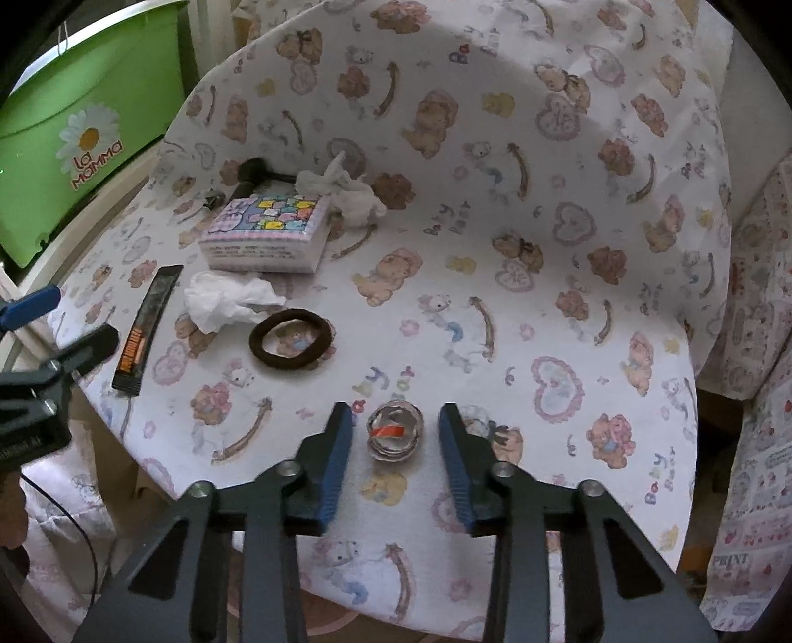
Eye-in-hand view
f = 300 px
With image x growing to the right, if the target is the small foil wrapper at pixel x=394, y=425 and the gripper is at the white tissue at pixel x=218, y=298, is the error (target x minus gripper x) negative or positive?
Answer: Positive
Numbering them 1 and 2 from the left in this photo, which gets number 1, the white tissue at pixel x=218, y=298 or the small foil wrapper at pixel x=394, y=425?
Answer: The white tissue
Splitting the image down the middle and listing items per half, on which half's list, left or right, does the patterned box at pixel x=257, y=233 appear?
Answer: Left
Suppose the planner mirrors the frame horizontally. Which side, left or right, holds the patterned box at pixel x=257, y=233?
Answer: Right
